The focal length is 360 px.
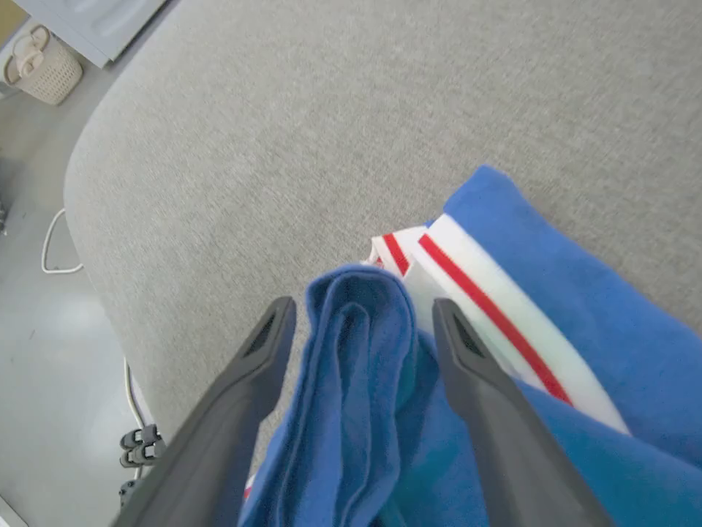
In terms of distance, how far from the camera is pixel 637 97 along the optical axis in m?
0.14

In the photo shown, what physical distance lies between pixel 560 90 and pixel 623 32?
1.56 inches

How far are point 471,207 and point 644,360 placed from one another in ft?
0.23

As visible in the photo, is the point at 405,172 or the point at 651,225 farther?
the point at 405,172

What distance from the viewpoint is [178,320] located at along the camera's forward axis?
0.22 metres

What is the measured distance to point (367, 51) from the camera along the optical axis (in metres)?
0.21

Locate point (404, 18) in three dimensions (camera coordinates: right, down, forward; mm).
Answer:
(31, -143, 207)

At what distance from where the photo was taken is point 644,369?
0.10 metres

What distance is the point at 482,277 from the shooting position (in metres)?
0.12

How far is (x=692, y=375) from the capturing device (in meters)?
0.09

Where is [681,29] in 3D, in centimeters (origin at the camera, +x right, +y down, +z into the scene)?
(14.0, -9.9, 14.0)

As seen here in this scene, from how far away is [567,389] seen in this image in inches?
4.22

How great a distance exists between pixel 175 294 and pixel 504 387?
213 millimetres

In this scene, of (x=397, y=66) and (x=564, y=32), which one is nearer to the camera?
(x=564, y=32)

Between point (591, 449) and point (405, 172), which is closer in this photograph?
point (591, 449)

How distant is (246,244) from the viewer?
207 mm

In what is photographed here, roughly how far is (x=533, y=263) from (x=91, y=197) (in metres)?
0.37

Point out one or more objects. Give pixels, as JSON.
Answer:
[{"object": "basket", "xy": [42, 66]}]
